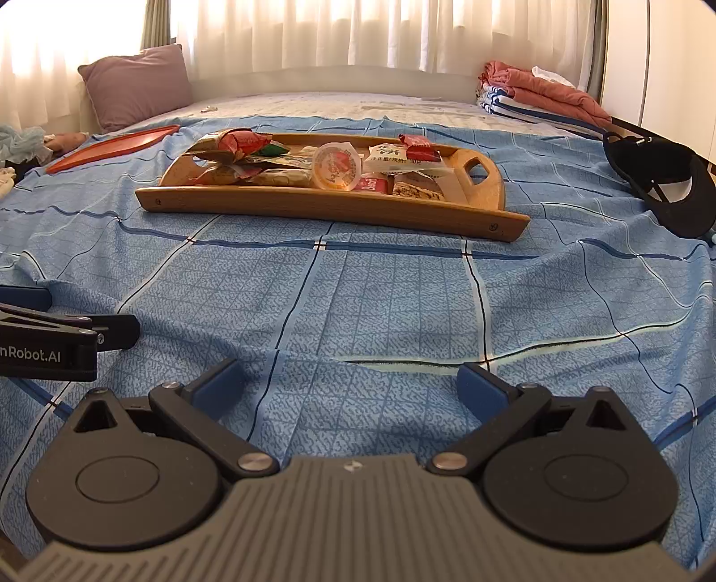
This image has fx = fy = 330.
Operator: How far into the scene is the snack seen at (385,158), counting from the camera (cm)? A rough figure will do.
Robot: Roughly 33 cm from the viewpoint.
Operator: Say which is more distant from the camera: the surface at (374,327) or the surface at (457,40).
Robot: My answer is the surface at (457,40).
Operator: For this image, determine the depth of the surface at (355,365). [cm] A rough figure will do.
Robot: Looks like 15 cm.
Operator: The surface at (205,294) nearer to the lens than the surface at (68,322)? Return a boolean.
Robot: False
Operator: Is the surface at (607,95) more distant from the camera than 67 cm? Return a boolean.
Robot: True
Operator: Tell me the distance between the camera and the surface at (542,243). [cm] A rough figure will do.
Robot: It's 26 cm away.
